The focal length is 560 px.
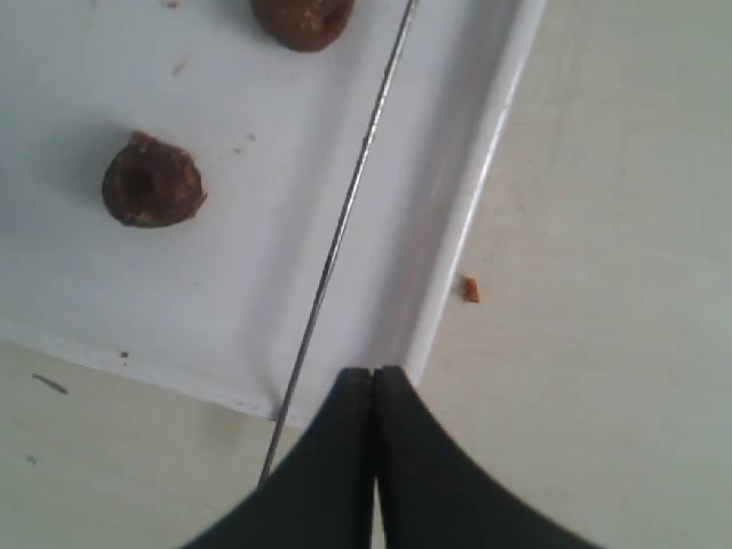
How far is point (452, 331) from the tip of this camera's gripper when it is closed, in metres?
0.073

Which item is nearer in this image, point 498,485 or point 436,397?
point 498,485

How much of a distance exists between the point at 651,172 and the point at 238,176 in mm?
128

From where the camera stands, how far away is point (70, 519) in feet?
0.707

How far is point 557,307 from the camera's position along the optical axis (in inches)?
7.16

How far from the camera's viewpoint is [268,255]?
18.7cm

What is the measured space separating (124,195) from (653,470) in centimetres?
19.0

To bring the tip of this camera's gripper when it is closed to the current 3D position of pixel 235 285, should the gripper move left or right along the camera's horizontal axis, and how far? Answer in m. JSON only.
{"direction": "left", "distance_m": 0.045}

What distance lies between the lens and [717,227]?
17.3 cm

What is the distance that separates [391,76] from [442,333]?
0.084 meters

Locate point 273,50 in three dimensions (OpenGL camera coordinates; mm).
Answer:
(-28, 62, -175)

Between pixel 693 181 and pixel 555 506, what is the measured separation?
0.380ft

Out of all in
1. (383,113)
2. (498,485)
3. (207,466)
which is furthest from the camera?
(207,466)

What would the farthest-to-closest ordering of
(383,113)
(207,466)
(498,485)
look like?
(207,466)
(383,113)
(498,485)

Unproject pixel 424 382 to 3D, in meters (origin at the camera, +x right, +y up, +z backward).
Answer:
(0.021, -0.044, -0.191)

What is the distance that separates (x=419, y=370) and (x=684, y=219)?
0.307 ft

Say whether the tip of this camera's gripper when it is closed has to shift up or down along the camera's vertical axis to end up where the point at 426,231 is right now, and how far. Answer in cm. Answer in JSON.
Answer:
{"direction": "up", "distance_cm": 4.0}

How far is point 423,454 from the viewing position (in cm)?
8.2

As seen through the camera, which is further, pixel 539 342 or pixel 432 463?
pixel 539 342

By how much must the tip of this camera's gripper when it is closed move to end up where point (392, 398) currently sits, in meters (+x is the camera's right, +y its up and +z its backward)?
(0.004, 0.008, 0.020)

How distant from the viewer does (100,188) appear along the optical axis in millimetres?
188

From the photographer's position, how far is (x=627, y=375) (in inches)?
7.23

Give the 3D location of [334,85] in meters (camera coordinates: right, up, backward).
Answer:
(-0.009, 0.051, -0.175)

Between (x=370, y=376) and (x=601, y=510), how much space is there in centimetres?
13.1

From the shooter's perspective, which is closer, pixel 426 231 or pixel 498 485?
pixel 498 485

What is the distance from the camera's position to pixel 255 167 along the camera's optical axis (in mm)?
182

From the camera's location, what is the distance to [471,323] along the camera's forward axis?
0.609 feet
